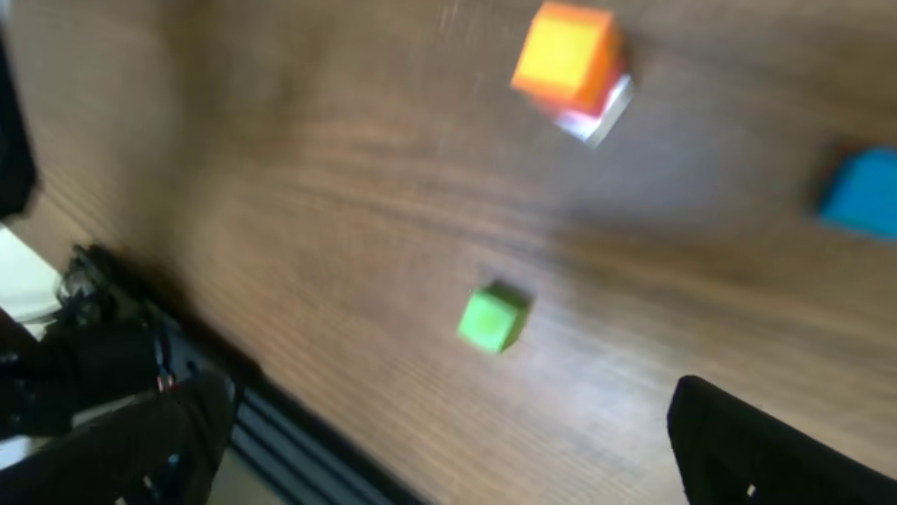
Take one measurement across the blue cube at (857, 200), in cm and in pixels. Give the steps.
Actual size ≈ 3.1 cm
Opposite edges: (857, 152), (857, 233)
Size in pixels = 233 − 152 = 81 px
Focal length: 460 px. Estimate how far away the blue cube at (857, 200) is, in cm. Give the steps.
Depth = focal length × actual size / size in pixels = 460 × 3.1 / 81 = 17.6 cm
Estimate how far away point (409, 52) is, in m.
0.282
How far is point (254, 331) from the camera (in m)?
0.354
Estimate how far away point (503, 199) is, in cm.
25.9
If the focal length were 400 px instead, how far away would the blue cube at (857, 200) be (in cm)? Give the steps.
Depth = focal length × actual size / size in pixels = 400 × 3.1 / 81 = 15.3 cm
